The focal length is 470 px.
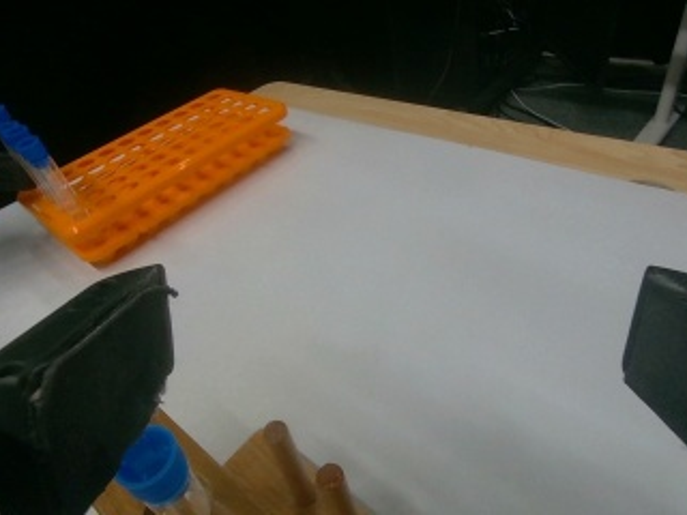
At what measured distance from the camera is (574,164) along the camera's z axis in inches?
16.73

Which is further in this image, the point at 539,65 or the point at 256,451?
the point at 539,65

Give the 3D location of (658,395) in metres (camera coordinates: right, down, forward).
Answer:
(0.053, 0.024, 0.078)

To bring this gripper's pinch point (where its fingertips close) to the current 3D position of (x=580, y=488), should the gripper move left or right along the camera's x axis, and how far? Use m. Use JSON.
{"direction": "right", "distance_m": 0.098}

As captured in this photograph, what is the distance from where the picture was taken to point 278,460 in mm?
185

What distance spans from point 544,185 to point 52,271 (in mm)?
425

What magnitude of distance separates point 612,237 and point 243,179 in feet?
1.089

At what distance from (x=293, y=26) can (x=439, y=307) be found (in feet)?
5.029

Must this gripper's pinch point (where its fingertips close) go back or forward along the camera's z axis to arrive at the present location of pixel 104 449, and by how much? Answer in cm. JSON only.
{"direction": "back", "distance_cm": 4.4}

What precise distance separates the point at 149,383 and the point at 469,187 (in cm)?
35.4

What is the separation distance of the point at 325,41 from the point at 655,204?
1461 mm

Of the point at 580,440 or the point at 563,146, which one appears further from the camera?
the point at 563,146

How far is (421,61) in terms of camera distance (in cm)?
153.7

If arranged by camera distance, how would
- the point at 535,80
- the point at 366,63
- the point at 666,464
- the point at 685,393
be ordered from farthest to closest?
the point at 535,80 → the point at 366,63 → the point at 666,464 → the point at 685,393

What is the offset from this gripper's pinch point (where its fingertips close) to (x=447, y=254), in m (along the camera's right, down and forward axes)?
(0.066, -0.009, 0.226)

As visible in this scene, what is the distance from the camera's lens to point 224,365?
0.299 meters

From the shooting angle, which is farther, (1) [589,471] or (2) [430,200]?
(2) [430,200]

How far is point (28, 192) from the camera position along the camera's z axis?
421mm

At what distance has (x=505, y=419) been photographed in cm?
23.9

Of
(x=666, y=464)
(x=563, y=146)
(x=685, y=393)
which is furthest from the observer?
(x=563, y=146)

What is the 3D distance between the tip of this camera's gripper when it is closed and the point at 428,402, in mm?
163

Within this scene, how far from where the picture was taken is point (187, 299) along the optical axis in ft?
1.153

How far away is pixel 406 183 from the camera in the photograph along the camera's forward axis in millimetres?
415

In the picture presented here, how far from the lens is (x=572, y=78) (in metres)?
1.898

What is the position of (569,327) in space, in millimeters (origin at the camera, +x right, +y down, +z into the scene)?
(134, 41, 274)

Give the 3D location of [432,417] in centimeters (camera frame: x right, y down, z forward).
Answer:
(4.7, 8.5, 24.7)

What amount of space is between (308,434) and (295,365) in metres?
0.048
